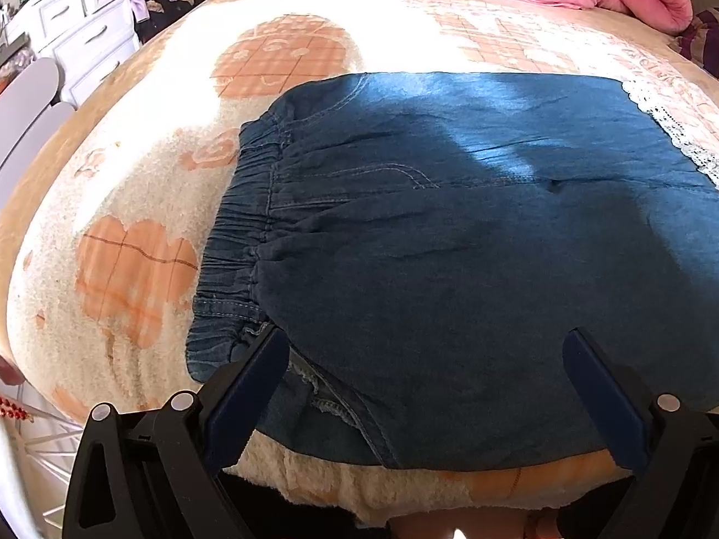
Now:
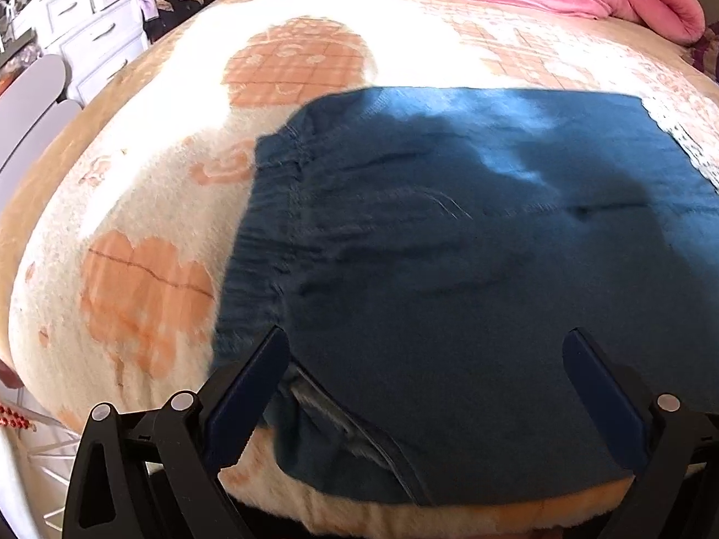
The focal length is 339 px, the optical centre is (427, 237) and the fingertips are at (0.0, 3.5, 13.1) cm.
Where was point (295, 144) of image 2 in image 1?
[277, 128]
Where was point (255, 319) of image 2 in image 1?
[233, 283]
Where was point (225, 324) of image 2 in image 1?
[206, 288]
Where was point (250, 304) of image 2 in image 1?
[229, 271]
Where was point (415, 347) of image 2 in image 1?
[383, 308]
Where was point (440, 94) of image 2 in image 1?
[416, 79]
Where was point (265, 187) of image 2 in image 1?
[246, 167]
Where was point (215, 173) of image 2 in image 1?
[203, 159]
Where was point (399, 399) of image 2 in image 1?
[365, 357]
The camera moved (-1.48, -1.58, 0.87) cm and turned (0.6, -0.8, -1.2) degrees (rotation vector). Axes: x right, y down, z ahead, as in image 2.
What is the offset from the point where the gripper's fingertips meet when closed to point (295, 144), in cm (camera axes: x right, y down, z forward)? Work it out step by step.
Match in image 1: (277, 128)
Lens distortion: too large to triangulate
Depth by eye ~ 22.6 cm
Right of the camera ~ -9.5 cm
Down from the camera ~ -6.7 cm
Offset = (right, down, depth) - fingertips = (-9.5, -6.7, 22.6) - (0.0, 3.5, 13.1) = (-9.5, -10.2, 9.5) cm
Between the fingers? no
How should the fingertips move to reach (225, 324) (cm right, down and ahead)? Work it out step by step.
Match in image 1: (206, 288)
Lens distortion: too large to triangulate
Depth by eye ~ 13.7 cm
Right of the camera ~ -9.6 cm
Down from the camera ~ 4.1 cm
Offset = (right, down, depth) - fingertips = (-9.6, 4.1, 13.7) - (0.0, 3.5, 13.1) = (-9.6, 0.6, 0.6) cm
Between the fingers? no
